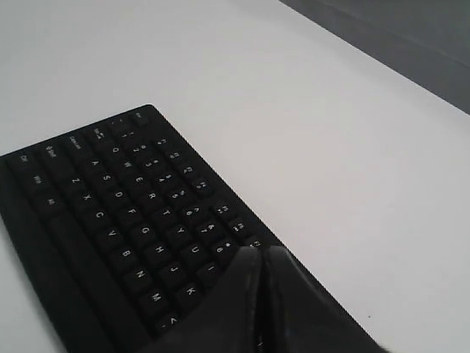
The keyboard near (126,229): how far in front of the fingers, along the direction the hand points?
16.3 centimeters
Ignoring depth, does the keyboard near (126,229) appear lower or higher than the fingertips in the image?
Higher
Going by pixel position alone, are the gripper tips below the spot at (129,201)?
Yes
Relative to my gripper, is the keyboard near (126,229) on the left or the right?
Left
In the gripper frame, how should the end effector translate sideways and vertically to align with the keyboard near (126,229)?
9.0 centimeters to the left and 6.0 centimeters down
